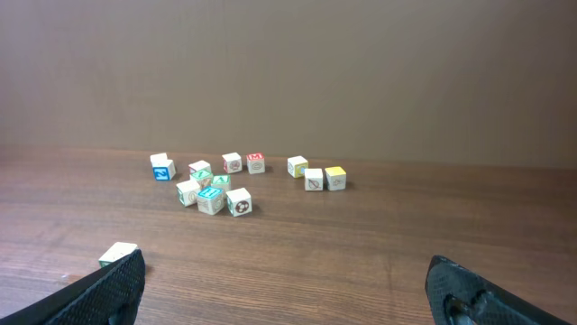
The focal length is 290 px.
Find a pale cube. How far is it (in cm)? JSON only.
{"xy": [189, 189], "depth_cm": 46.8}
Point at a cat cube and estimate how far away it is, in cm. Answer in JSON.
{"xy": [335, 171], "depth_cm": 50.8}
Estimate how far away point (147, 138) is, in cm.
68.6
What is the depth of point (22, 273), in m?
0.35
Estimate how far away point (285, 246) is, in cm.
38.4
